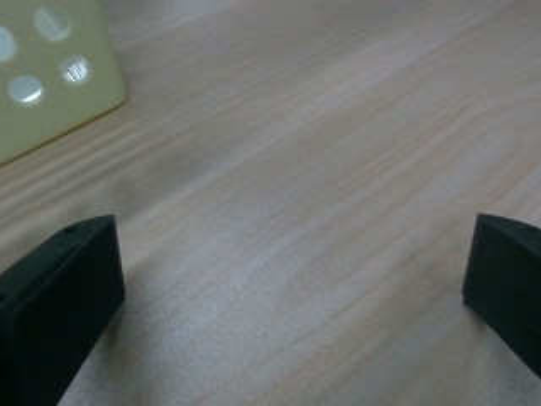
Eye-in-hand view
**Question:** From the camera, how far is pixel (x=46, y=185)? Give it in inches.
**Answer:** Roughly 4.5 in

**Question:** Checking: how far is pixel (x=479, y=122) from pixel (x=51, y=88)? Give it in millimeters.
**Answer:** Roughly 145 mm

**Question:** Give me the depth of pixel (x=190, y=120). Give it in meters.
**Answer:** Roughly 0.131 m

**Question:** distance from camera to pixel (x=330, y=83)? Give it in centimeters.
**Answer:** Roughly 14.4 cm

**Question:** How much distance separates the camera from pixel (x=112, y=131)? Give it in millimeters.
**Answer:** Roughly 127 mm

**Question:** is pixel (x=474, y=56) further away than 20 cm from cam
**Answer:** No

